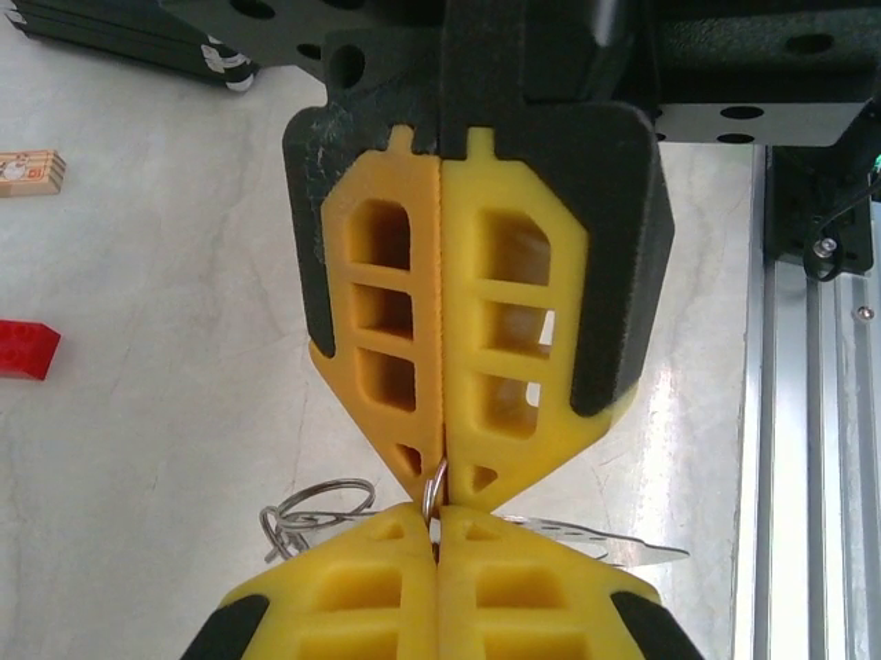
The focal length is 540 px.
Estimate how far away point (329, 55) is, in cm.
7.8
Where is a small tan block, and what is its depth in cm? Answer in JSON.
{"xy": [30, 172], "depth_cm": 38.0}
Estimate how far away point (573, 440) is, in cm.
7.7
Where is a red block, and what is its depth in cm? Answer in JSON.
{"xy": [28, 348], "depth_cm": 32.4}
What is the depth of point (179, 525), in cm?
30.3
